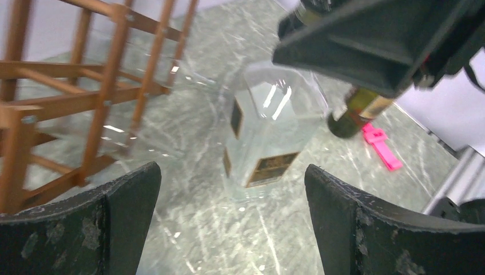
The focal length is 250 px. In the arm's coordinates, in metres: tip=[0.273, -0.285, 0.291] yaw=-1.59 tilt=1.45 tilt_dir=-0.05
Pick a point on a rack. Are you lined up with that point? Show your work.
Rack: at (22, 113)
Going straight down, the gripper lands at: (201, 244)
Error right in the picture: about -0.162 m
Error up in the picture: about 0.055 m
Picture right, in the arm's axes = (cos(yaw), sin(yaw)) = (cos(-1.59), sin(-1.59)) = (-0.019, -1.000)
Picture up, in the arm's axes = (-sin(yaw), cos(yaw)) = (1.000, -0.019)
Move = error right * picture right + error up * picture up = -0.162 * (-0.019, -1.000) + 0.055 * (1.000, -0.019) = (0.058, 0.161) m
Target = tip + move = (0.273, -0.285) + (0.058, 0.161) = (0.331, -0.124) m
Distance to move = sqrt(0.058^2 + 0.161^2) = 0.171 m
Lined up (within 0.02 m)? 0.171 >= 0.02, so no
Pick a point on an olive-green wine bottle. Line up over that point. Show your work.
Olive-green wine bottle: at (366, 104)
Going straight down, the gripper lands at: (201, 244)
Error right in the picture: about 0.265 m
Error up in the picture: about 0.224 m
Picture right, in the arm's axes = (cos(yaw), sin(yaw)) = (cos(-1.59), sin(-1.59)) = (-0.019, -1.000)
Picture up, in the arm's axes = (-sin(yaw), cos(yaw)) = (1.000, -0.019)
Move = error right * picture right + error up * picture up = 0.265 * (-0.019, -1.000) + 0.224 * (1.000, -0.019) = (0.219, -0.269) m
Target = tip + move = (0.273, -0.285) + (0.219, -0.269) = (0.492, -0.554) m
Distance to move = sqrt(0.219^2 + (-0.269)^2) = 0.347 m
Lined up already (within 0.02 m)? 0.347 >= 0.02, so no
